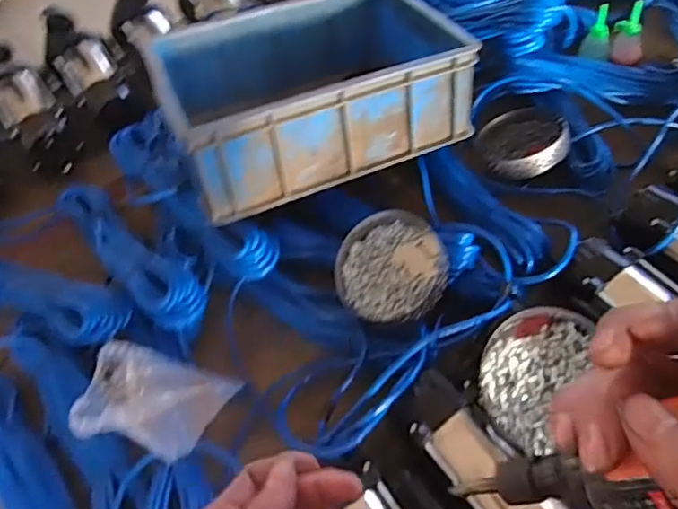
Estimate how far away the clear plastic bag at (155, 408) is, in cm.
67.8
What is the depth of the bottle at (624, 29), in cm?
101.7
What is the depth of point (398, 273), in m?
0.713
